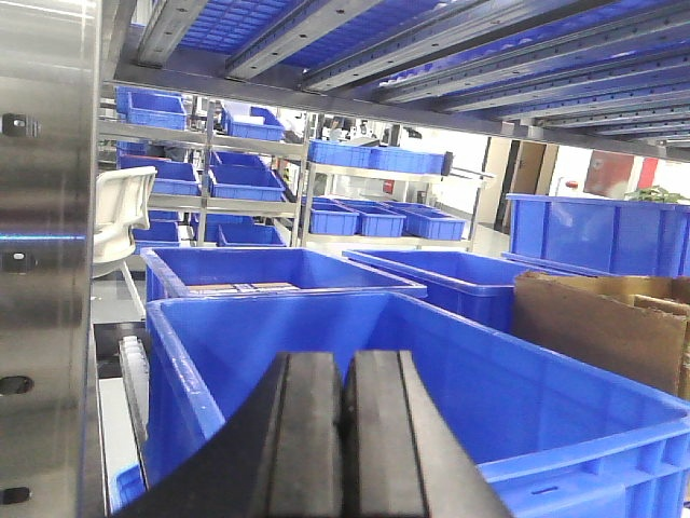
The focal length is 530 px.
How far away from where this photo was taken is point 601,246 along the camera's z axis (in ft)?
3.869

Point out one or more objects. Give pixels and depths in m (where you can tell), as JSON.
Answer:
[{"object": "large blue tote", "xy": [518, 399], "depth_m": 0.493}, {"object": "steel post", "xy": [47, 259]}, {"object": "cardboard box", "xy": [598, 323], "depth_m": 0.656}]

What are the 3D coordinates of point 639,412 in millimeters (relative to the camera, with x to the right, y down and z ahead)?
(225, 131, 393)

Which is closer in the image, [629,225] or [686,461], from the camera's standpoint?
[686,461]

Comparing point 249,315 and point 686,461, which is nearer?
point 686,461

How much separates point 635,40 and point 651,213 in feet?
1.932

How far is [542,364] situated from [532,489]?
7.88 inches

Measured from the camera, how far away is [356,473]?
0.255 feet

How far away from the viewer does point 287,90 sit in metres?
1.014

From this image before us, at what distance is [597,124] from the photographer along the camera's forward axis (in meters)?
1.223

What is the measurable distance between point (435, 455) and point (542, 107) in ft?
3.611

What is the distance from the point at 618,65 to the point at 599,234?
0.501m

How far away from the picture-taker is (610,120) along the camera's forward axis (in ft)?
3.572

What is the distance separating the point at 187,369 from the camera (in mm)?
374

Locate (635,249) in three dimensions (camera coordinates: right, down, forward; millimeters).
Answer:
(630, 31, 1115)

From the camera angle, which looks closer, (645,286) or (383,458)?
(383,458)

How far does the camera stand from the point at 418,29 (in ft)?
2.226

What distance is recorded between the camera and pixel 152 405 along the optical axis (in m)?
0.573
